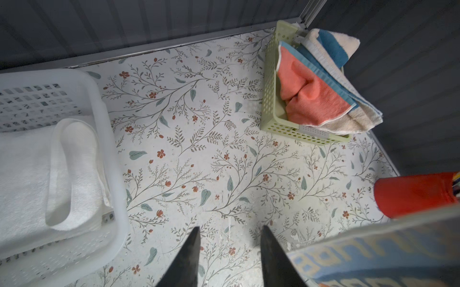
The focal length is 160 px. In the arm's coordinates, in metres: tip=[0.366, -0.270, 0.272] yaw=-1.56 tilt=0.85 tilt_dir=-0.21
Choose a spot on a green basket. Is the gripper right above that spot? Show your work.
Green basket: at (275, 124)
Going straight down, the gripper lands at: (197, 216)
Error right in the picture ≈ 0.161 m
Error up in the picture ≈ 0.183 m
Picture right, in the arm's axes = (cos(yaw), sin(yaw)) = (cos(-1.56), sin(-1.56)) = (0.011, -1.000)
Picture up, in the arm's axes = (-sin(yaw), cos(yaw)) = (1.000, 0.011)
Move = error right × picture right + error up × picture up = 0.161 × (0.011, -1.000) + 0.183 × (1.000, 0.011) = (0.185, -0.159) m
Target = tip + move = (0.366, -0.270) + (0.185, -0.159) = (0.551, -0.429) m
Distance to move = √(0.185² + (-0.159)²) = 0.244 m
Lined up (within 0.02 m)? 0.244 ≥ 0.02, so no
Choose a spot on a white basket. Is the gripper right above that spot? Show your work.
White basket: at (42, 97)
Going straight down, the gripper lands at: (197, 216)
Error right in the picture ≈ -0.249 m
Error up in the picture ≈ 0.166 m
Picture right, in the arm's axes = (cos(yaw), sin(yaw)) = (cos(-1.56), sin(-1.56)) = (0.011, -1.000)
Picture up, in the arm's axes = (-sin(yaw), cos(yaw)) = (1.000, 0.011)
Move = error right × picture right + error up × picture up = -0.249 × (0.011, -1.000) + 0.166 × (1.000, 0.011) = (0.163, 0.251) m
Target = tip + move = (0.366, -0.270) + (0.163, 0.251) = (0.529, -0.019) m
Distance to move = √(0.163² + 0.251²) = 0.299 m
Lined up (within 0.02 m)? 0.299 ≥ 0.02, so no
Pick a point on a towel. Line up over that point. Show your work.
Towel: at (350, 116)
Going straight down, the gripper lands at: (197, 216)
Error right in the picture ≈ 0.331 m
Error up in the picture ≈ 0.200 m
Picture right, in the arm's axes = (cos(yaw), sin(yaw)) = (cos(-1.56), sin(-1.56)) = (0.011, -1.000)
Picture up, in the arm's axes = (-sin(yaw), cos(yaw)) = (1.000, 0.011)
Move = error right × picture right + error up × picture up = 0.331 × (0.011, -1.000) + 0.200 × (1.000, 0.011) = (0.204, -0.329) m
Target = tip + move = (0.366, -0.270) + (0.204, -0.329) = (0.570, -0.599) m
Distance to move = √(0.204² + (-0.329)²) = 0.387 m
Already lined up (within 0.02 m)? 0.387 ≥ 0.02, so no
